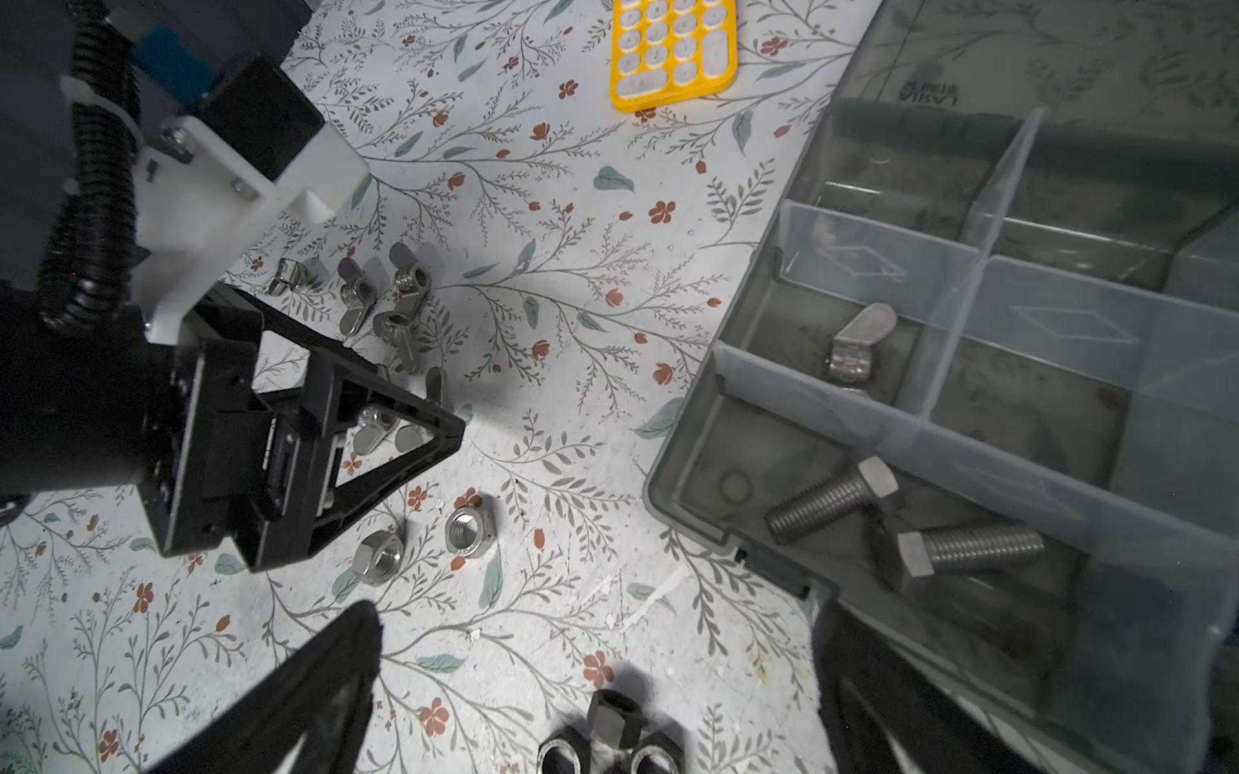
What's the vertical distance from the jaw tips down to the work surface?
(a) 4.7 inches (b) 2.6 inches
(a)
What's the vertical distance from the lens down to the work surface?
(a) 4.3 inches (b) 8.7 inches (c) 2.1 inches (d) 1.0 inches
(b)
